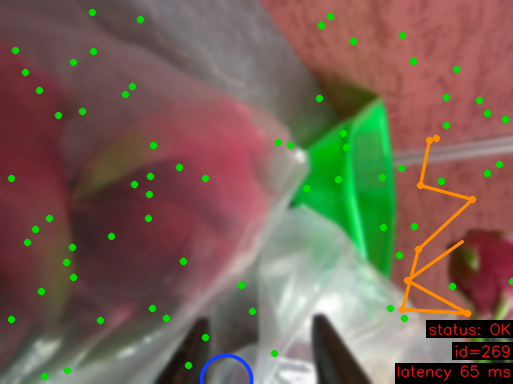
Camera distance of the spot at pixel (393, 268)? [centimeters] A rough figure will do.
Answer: 73
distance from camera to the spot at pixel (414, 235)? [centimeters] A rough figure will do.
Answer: 71
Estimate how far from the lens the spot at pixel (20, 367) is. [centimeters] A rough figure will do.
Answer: 10
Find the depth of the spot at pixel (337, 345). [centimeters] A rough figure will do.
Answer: 8
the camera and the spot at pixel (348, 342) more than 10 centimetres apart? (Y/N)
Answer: Y
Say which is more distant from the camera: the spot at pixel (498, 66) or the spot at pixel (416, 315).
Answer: spot at pixel (498, 66)
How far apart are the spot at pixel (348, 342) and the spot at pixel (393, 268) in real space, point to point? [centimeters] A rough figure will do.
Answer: 67
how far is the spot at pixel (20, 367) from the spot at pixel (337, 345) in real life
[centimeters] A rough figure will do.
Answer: 13
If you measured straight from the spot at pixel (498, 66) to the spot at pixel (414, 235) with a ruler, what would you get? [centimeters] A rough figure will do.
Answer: 47
